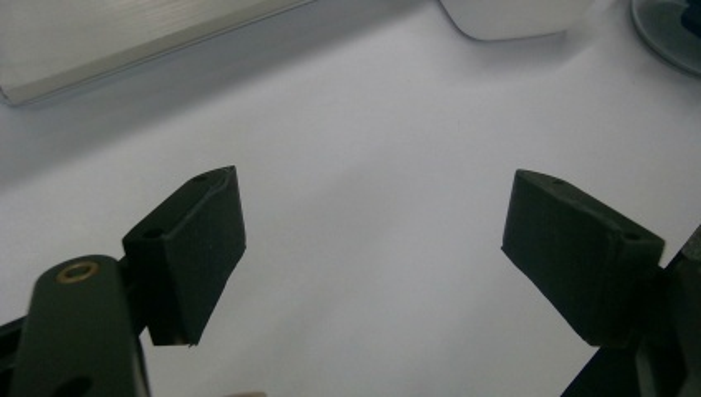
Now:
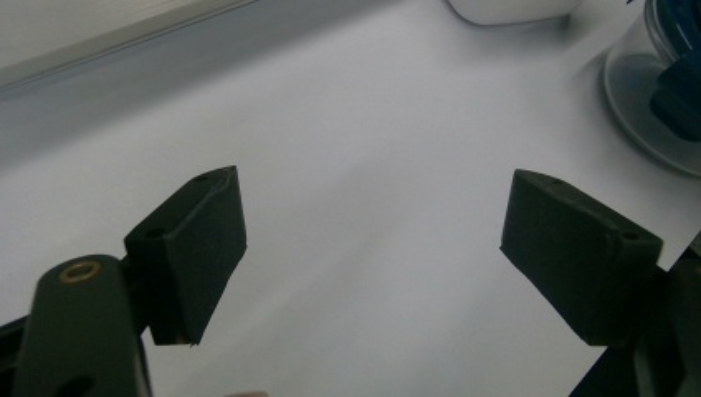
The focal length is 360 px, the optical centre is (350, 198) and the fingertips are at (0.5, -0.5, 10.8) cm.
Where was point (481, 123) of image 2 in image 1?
[484, 131]
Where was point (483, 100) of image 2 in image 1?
[486, 110]
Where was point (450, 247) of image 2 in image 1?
[453, 247]
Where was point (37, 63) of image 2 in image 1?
[66, 76]
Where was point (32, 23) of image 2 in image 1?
[63, 39]
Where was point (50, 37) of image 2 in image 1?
[79, 51]
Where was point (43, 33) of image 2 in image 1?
[73, 48]
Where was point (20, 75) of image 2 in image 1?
[50, 86]
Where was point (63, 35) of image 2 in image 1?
[91, 49]
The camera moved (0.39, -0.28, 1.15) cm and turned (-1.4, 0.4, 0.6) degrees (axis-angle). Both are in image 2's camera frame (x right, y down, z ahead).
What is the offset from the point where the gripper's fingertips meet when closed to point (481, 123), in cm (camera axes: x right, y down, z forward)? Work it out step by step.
Same point in image 1: (484, 131)
Lens distortion: small
Without the rotation = (484, 131) rotated by (1.4, -0.4, -0.6) degrees = (481, 121)
Parallax in y = 121 - 123 = -2 px, too small to triangulate
Depth by eye ≈ 23.6 cm
Right of the camera = (x - centre x) × depth / focal length = (481 - 350) × 23.6 / 360 = 8.6 cm
Down from the camera = (y - centre y) × depth / focal length = (123 - 198) × 23.6 / 360 = -4.9 cm
From the fingertips = (right, down, depth) - fingertips = (8.6, -4.9, 23.6) - (0.5, -0.5, 10.8) = (8.1, -4.4, 12.8) cm
If I closed now, would that point be between the fingertips? no
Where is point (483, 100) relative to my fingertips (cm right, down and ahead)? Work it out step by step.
Same point in image 1: (486, 110)
Lens distortion: small
Without the rotation = (486, 110) rotated by (1.4, -0.4, -0.6) degrees = (483, 99)
Parallax in y = 99 - 100 = -1 px, too small to triangulate
Depth by eye ≈ 24.4 cm
Right of the camera = (x - centre x) × depth / focal length = (483 - 350) × 24.4 / 360 = 9.0 cm
Down from the camera = (y - centre y) × depth / focal length = (100 - 198) × 24.4 / 360 = -6.6 cm
From the fingertips = (right, down, depth) - fingertips = (9.0, -6.6, 24.4) - (0.5, -0.5, 10.8) = (8.5, -6.1, 13.6) cm
If I closed now, would that point be between the fingertips? no
